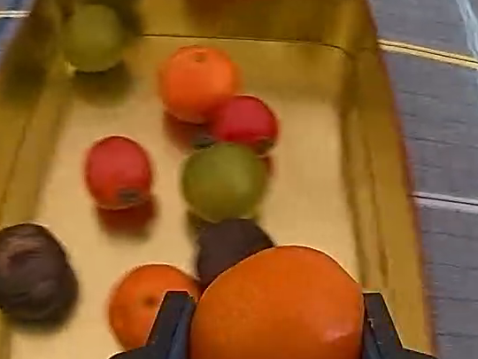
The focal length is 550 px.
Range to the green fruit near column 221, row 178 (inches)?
Approx. 8.7 in
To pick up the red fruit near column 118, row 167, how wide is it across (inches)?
Approx. 1.2 in
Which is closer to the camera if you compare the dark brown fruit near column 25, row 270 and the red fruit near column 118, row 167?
The dark brown fruit
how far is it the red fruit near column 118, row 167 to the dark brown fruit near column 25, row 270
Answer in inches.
Approx. 2.3 in
